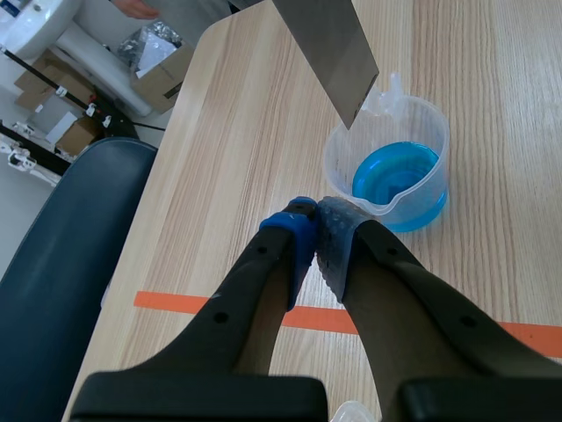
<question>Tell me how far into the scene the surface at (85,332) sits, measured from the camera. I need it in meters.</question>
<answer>That's 0.519 m.</answer>
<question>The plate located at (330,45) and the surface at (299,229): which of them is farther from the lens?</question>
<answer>The plate located at (330,45), by depth.</answer>
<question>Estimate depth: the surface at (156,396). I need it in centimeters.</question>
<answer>Roughly 4.4 cm from the viewpoint.</answer>
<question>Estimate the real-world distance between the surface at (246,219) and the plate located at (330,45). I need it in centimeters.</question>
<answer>Looks like 26.9 cm.</answer>
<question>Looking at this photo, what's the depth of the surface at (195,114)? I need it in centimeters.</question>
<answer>It's about 56.5 cm away.</answer>
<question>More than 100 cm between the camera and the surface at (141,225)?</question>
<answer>no</answer>
